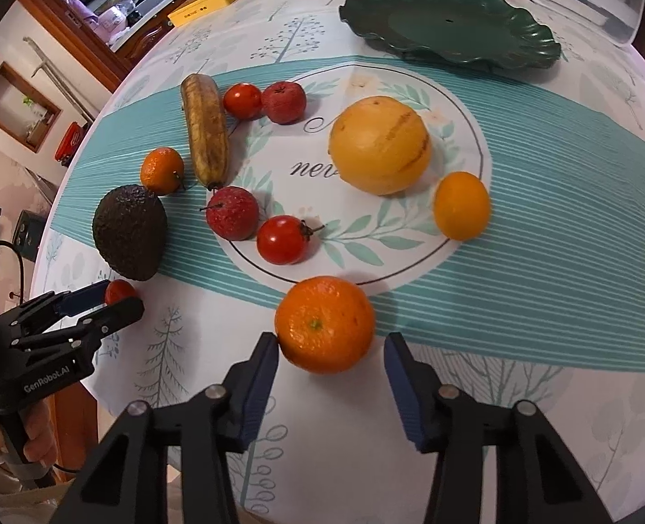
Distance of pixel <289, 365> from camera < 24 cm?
yes
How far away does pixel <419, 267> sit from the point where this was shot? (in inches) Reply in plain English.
From where the picture was taken, pixel <419, 267> is about 5.5 in away.
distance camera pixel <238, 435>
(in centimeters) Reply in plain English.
Pixel <238, 435> is at a depth of 6.4 cm.
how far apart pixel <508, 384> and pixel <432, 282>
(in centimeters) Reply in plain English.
Between pixel <508, 384> and pixel <432, 282>, the distance is 7.2 cm.
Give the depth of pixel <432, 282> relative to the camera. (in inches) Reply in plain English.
The camera sees pixel <432, 282> at a depth of 5.4 in.
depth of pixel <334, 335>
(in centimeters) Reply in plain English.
From where the picture was taken, pixel <334, 335> is about 10.9 cm away.
